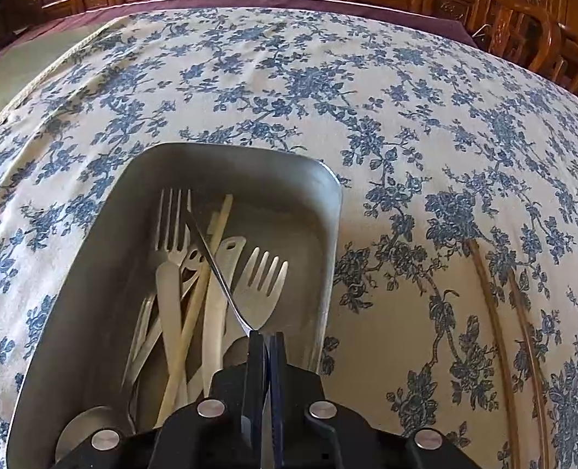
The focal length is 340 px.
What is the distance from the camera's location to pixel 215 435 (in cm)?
6.9

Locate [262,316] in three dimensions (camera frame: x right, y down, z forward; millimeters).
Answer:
(-14, 44, 177)

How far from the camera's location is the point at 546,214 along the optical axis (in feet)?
0.818

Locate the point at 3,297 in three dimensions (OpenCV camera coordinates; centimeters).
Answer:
(-20.8, 4.2, 17.7)

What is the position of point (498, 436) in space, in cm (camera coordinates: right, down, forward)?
(12.7, 11.5, 14.4)

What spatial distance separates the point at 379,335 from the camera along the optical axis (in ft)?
0.595

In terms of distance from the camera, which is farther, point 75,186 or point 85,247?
point 75,186

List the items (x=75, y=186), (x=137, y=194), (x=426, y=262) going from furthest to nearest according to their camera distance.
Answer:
(x=75, y=186), (x=426, y=262), (x=137, y=194)

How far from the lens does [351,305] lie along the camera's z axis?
0.629 ft

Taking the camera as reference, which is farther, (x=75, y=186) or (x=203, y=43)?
(x=203, y=43)

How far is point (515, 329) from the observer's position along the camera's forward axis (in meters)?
0.184

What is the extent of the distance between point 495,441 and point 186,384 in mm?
181

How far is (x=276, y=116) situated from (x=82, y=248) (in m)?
0.211

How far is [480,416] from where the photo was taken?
0.498 ft

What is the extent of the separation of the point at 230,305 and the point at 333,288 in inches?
2.45

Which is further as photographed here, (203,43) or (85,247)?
(203,43)

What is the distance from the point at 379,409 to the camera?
0.156 meters

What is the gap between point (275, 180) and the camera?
7.84 inches

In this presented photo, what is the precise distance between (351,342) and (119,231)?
0.145 meters

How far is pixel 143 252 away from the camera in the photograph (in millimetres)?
198

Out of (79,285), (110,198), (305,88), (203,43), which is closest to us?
(79,285)

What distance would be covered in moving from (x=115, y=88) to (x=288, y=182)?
290mm

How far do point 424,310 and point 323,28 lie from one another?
1.491ft
